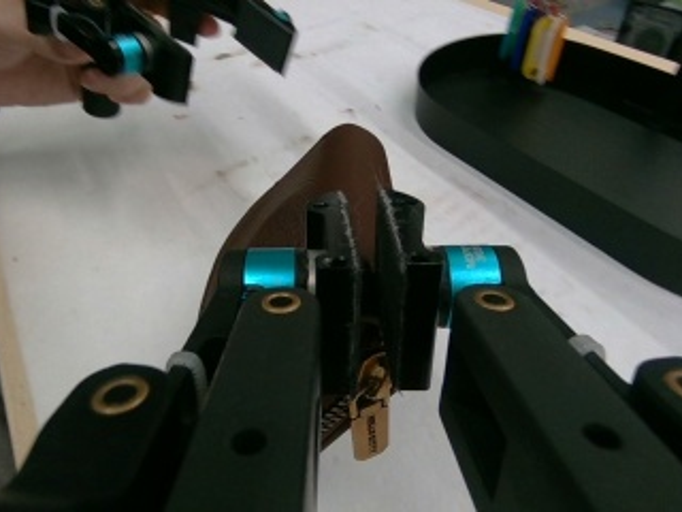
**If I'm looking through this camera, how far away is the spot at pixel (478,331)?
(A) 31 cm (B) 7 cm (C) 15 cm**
(B) 7 cm

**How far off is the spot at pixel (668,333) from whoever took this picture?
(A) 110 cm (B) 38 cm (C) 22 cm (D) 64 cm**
(C) 22 cm

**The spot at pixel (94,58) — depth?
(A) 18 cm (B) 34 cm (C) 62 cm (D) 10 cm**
(A) 18 cm

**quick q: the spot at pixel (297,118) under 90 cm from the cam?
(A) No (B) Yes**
(B) Yes

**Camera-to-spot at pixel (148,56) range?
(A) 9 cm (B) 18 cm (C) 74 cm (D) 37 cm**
(B) 18 cm

